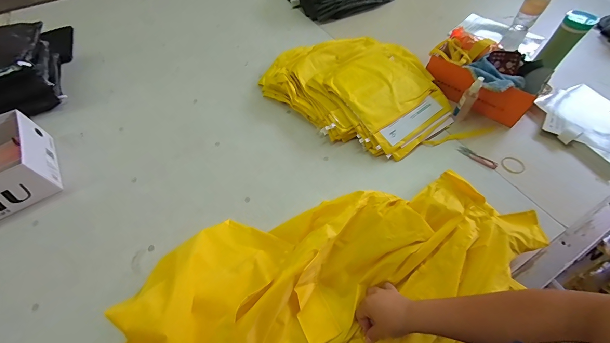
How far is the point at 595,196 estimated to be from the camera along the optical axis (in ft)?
2.22

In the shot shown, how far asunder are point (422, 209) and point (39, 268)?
0.89 meters

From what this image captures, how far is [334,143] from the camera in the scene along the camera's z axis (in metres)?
0.78

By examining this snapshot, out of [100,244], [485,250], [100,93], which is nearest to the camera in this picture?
[485,250]

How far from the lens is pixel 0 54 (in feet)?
2.54

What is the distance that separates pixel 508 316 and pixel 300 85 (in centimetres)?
75.1

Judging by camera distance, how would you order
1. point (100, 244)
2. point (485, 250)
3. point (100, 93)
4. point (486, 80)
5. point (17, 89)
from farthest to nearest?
point (100, 93)
point (17, 89)
point (486, 80)
point (100, 244)
point (485, 250)

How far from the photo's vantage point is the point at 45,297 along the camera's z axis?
576mm

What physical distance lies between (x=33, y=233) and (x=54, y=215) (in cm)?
5.9

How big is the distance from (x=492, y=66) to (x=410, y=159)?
40.5cm

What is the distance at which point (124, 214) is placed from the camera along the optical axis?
0.68 meters

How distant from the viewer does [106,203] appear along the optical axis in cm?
69.4

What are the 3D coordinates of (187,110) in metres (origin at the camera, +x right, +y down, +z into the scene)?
(-0.406, -0.212, 0.900)

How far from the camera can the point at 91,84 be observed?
101.3cm

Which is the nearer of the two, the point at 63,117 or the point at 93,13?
the point at 63,117

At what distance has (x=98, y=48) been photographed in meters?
1.20

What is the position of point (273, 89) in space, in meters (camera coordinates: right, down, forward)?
(-0.105, -0.276, 0.877)

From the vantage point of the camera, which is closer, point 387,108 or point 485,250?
point 485,250

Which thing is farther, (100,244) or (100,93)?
(100,93)

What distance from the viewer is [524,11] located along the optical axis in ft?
3.62

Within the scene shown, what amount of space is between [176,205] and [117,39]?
103.8 cm

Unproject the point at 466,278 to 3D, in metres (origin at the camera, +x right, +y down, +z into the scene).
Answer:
(0.311, 0.207, 0.503)

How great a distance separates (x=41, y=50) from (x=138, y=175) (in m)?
0.72
